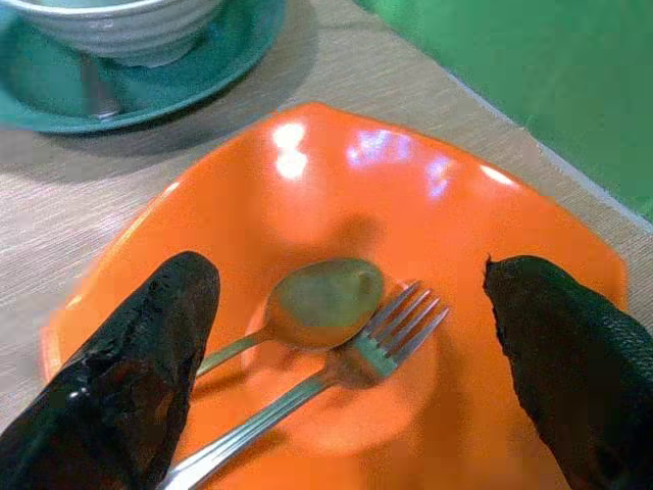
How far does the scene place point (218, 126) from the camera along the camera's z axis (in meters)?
0.25

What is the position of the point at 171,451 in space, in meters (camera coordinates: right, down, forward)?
(-0.028, 0.037, 0.073)

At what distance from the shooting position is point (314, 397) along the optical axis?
0.17 meters

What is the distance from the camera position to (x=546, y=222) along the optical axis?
0.553 feet

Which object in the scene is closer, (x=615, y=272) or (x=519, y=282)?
(x=519, y=282)

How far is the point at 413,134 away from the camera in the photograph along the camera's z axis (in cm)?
18.4

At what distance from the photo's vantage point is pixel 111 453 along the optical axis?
0.200 ft

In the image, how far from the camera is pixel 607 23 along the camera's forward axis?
0.18 metres

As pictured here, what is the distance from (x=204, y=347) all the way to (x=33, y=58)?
29.9cm

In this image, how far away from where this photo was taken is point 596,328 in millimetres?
67

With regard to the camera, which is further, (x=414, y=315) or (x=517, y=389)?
(x=414, y=315)

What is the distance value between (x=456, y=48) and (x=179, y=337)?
0.25 metres

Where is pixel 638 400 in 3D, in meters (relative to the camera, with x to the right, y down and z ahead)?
(0.046, 0.023, 0.060)

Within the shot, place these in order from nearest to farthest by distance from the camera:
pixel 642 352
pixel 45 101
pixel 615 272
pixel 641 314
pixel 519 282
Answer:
pixel 642 352, pixel 519 282, pixel 615 272, pixel 641 314, pixel 45 101

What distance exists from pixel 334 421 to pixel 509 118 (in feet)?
0.66

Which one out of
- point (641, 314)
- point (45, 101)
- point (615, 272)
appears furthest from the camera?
point (45, 101)

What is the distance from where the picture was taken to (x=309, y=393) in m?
0.16

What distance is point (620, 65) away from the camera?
0.19 metres

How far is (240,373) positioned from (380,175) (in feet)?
0.35

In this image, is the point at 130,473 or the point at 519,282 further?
the point at 519,282

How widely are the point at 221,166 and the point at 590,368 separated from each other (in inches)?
5.97

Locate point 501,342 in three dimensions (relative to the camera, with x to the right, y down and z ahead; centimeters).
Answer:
(4.2, 2.4, 9.8)

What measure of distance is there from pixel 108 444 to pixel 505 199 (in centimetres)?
16.4
